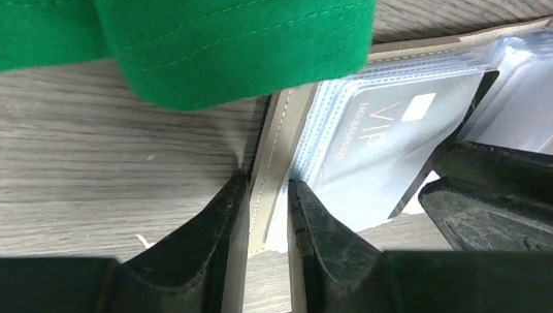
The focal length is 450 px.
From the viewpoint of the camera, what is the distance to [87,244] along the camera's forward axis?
0.142 m

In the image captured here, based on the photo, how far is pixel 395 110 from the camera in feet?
0.444

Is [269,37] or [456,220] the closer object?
[269,37]

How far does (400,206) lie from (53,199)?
137 mm

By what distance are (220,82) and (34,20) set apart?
0.034 meters

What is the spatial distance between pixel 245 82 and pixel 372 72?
4.5 cm

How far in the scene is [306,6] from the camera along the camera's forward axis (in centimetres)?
8.4

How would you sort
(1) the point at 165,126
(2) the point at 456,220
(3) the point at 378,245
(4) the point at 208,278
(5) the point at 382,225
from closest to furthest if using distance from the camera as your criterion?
(4) the point at 208,278
(1) the point at 165,126
(2) the point at 456,220
(5) the point at 382,225
(3) the point at 378,245

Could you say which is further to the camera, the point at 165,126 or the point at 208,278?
the point at 165,126

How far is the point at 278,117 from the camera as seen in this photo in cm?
12.2

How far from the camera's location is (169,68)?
81 millimetres

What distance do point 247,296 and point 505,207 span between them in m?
0.144

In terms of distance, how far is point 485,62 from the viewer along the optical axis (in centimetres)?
13.9

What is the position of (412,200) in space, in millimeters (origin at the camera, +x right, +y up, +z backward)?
(59, -19, -195)

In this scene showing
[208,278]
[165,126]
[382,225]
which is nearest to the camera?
[208,278]

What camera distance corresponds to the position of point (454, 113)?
151mm

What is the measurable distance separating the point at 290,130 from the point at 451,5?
57 mm

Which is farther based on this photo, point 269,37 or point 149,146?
point 149,146

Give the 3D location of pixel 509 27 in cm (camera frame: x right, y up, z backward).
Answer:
(7.5, 4.1, -14.1)

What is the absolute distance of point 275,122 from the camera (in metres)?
0.123

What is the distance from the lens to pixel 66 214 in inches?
4.95

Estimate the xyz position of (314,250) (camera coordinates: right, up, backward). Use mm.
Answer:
(7, -17, -83)

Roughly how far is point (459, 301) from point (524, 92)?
150mm
